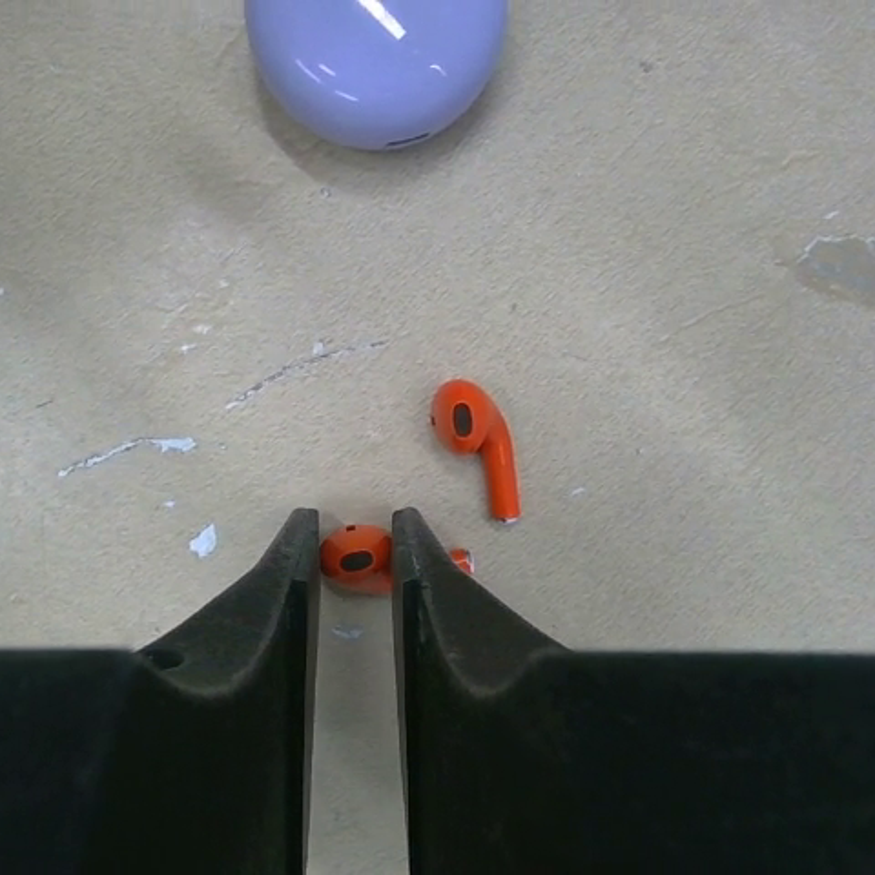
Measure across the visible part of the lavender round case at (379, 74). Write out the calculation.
Real size ≈ 4.3 cm
Opposite edges: (261, 74), (491, 74)
Size in the image = 491 - 261 = 230 px
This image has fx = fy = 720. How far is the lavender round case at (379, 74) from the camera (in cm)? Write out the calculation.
Depth = focal length · real size / size in the image = 720 · 4.3 / 230 = 13.5 cm
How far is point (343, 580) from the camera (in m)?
0.151
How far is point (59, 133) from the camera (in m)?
0.147
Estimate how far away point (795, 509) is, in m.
0.157
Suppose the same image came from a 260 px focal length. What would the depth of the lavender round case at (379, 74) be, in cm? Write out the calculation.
Depth = focal length · real size / size in the image = 260 · 4.3 / 230 = 4.9 cm
